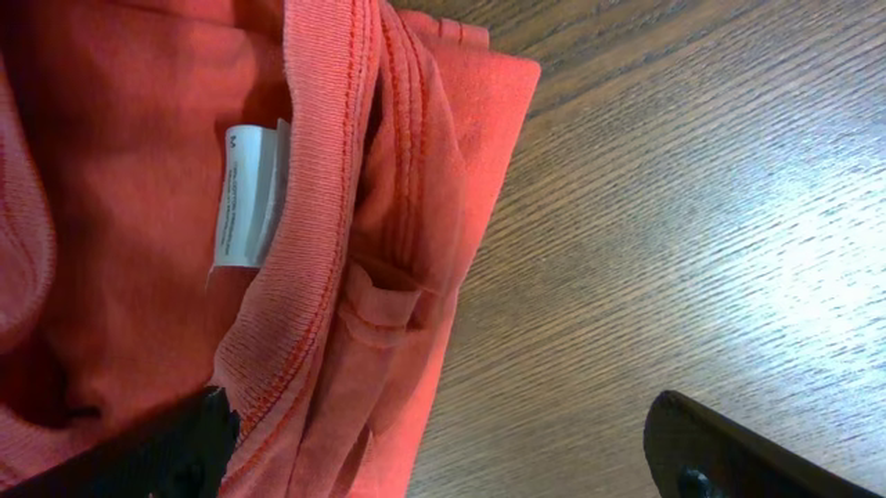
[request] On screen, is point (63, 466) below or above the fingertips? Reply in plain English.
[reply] Point (63, 466) appears below the fingertips in the image.
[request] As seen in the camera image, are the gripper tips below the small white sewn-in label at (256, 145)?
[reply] Yes.
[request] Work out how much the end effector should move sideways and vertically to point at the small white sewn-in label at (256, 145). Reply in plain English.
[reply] The in-plane displacement between the gripper axis and the small white sewn-in label amounts to 0.043 m left and 0.049 m up.
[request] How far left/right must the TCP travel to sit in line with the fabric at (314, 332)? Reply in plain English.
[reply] Centering the tool tip on the fabric calls for a sideways translation of 0.029 m left.
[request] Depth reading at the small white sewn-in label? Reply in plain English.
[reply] Along the camera's viewing axis, the small white sewn-in label is 0.105 m out.
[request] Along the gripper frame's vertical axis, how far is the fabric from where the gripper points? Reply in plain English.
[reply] In the gripper frame, the vertical correction needed to align with the fabric is 0.010 m up.
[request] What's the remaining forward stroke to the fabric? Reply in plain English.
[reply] For the fingertips to be even with the fabric, the arm must advance 0.014 m.
